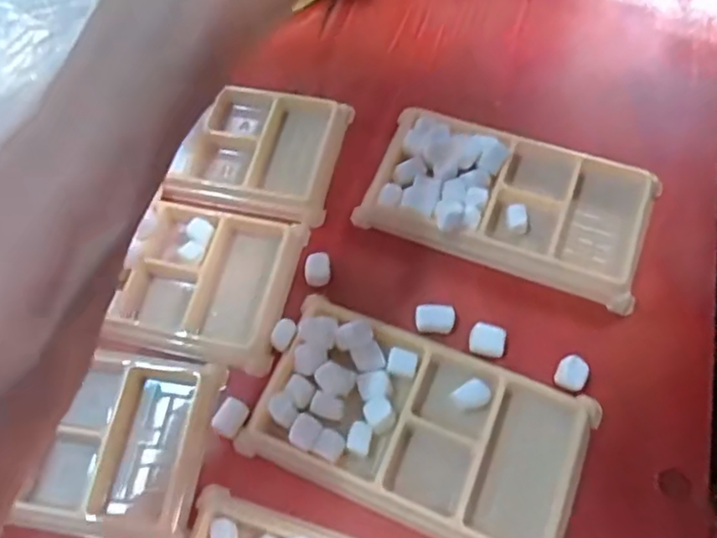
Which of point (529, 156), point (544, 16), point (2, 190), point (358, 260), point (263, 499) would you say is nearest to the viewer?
point (2, 190)

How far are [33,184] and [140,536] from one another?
0.165m

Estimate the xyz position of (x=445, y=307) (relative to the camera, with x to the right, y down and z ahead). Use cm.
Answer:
(4.0, 1.8, 28.8)

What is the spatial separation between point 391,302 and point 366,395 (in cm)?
5.0

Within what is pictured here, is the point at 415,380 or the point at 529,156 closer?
the point at 415,380

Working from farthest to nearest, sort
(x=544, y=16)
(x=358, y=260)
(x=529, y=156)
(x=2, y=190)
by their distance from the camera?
1. (x=544, y=16)
2. (x=529, y=156)
3. (x=358, y=260)
4. (x=2, y=190)

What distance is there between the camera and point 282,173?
356mm

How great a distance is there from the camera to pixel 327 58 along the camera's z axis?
362mm

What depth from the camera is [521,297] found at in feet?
0.995

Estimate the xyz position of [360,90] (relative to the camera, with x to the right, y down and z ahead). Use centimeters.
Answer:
(0.1, -10.4, 36.2)

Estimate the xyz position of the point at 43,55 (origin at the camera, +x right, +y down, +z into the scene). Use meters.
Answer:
(-0.166, -0.112, 0.315)

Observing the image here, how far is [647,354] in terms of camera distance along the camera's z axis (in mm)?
289

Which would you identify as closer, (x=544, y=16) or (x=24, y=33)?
(x=24, y=33)

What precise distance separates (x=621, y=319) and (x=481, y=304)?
6.4 cm

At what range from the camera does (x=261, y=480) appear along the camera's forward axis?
26.4 cm

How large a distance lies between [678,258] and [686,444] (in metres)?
0.092

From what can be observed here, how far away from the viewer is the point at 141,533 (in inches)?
9.70

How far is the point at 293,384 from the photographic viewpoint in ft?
0.886

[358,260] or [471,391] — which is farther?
[358,260]

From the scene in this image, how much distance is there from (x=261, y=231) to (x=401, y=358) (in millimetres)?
97

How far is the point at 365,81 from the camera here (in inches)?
14.37

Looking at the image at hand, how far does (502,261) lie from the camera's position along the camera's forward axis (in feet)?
0.988

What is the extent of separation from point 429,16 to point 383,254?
0.178 meters
